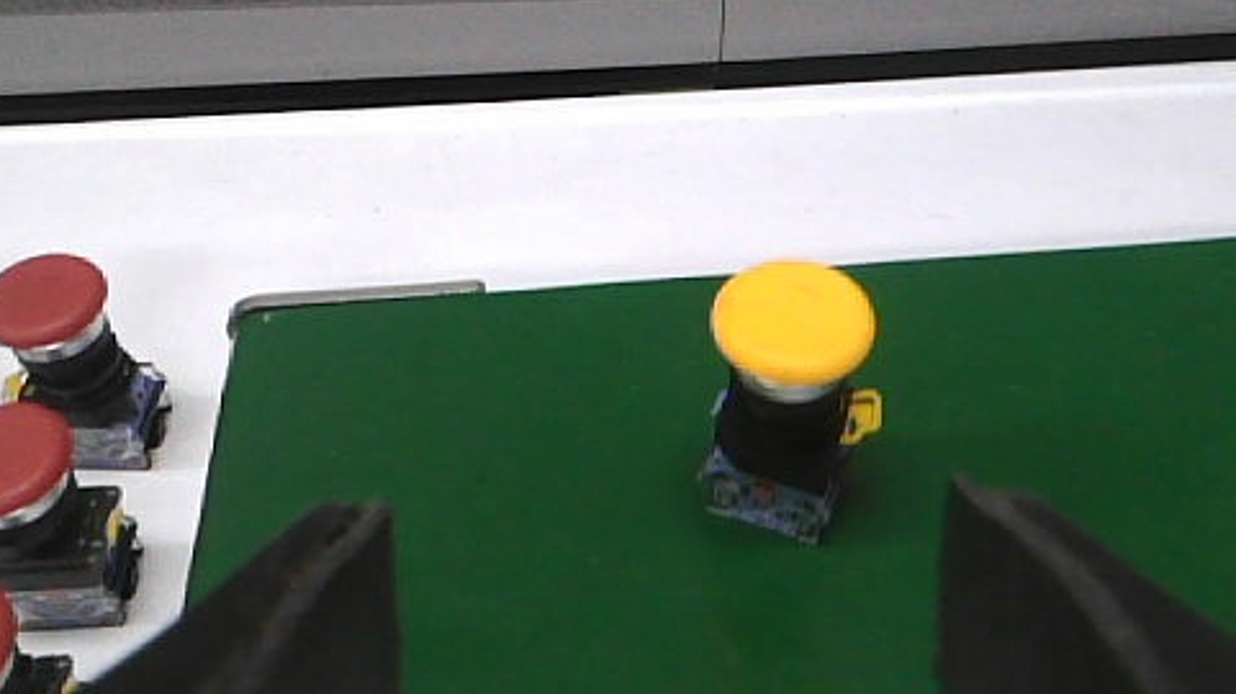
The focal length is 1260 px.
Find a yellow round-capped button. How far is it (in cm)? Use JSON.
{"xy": [795, 320], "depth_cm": 29.0}
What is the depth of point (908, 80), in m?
0.575
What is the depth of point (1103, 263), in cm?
40.4
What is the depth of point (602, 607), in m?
0.322
